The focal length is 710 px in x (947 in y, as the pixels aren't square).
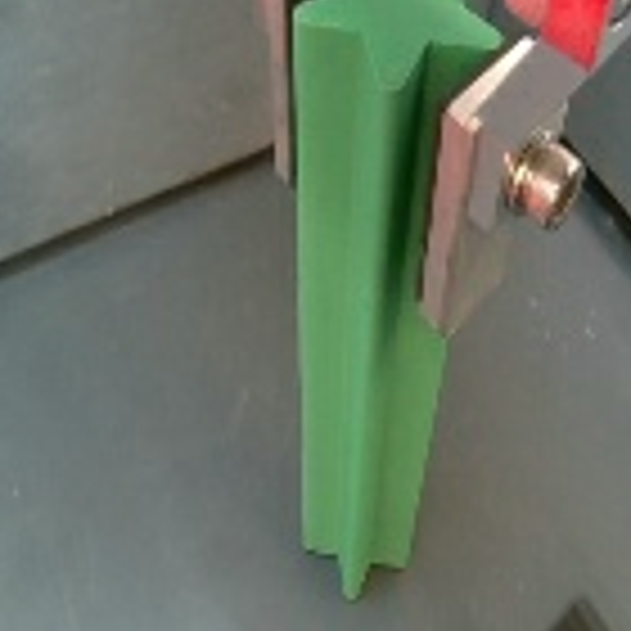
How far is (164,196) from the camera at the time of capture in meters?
0.318

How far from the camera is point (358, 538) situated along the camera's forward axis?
0.672 feet

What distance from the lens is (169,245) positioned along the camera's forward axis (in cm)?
30.9

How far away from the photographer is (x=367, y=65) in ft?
0.389

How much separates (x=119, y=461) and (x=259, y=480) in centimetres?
5.1

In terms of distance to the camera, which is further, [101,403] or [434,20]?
[101,403]

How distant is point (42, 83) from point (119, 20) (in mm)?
37

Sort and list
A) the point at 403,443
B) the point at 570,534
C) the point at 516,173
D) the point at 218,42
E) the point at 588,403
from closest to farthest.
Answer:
the point at 516,173 < the point at 403,443 < the point at 570,534 < the point at 588,403 < the point at 218,42

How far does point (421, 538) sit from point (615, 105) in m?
0.176

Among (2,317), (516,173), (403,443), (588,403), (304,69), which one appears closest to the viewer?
(516,173)

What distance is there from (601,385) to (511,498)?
5.5cm

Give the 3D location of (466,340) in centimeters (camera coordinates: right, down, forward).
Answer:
(6.0, 0.8, 27.9)

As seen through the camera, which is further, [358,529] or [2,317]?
[2,317]

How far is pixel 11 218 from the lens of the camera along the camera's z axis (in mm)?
295

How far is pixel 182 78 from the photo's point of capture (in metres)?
0.313

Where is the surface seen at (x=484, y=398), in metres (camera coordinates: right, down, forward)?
(0.064, 0.024, 0.266)

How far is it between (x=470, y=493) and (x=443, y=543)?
0.018 m

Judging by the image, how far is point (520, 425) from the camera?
259 millimetres

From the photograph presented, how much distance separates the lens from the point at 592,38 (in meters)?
0.092

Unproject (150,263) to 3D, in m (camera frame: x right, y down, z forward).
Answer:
(-0.070, -0.016, 0.303)

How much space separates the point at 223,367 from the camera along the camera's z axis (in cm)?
27.6

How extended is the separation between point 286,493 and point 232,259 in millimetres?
90

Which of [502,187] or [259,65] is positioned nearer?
[502,187]
